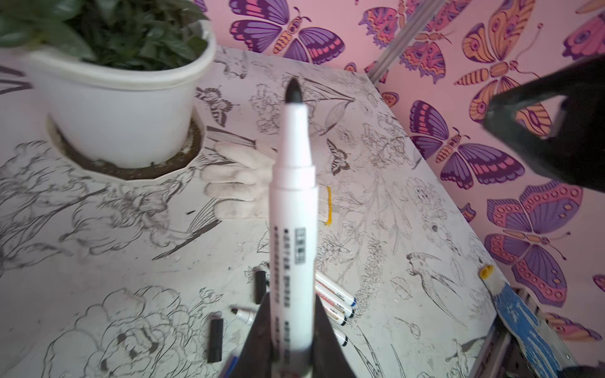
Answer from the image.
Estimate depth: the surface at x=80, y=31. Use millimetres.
Roughly 137 mm.
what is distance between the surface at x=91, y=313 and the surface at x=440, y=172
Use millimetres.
Roughly 814 mm.
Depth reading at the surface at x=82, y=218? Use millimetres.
Roughly 217 mm.
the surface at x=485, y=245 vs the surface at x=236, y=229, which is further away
The surface at x=485, y=245.
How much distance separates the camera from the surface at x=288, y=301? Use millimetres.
Roughly 59 mm.
